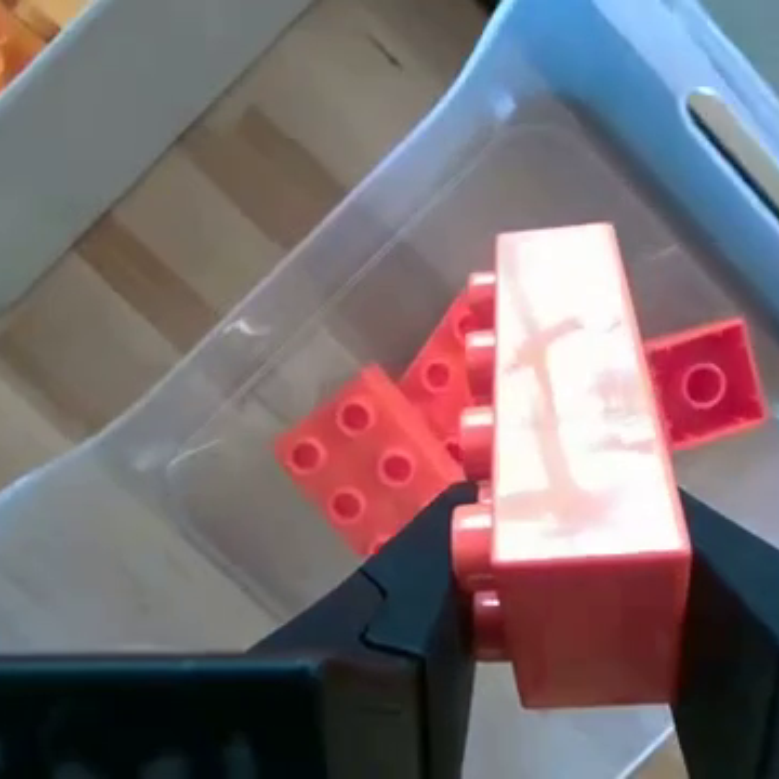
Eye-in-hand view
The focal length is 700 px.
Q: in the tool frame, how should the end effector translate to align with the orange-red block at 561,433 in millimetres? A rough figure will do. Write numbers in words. three millimetres to the left; twenty-one millimetres up
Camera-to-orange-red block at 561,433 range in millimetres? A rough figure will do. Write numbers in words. eighty-four millimetres
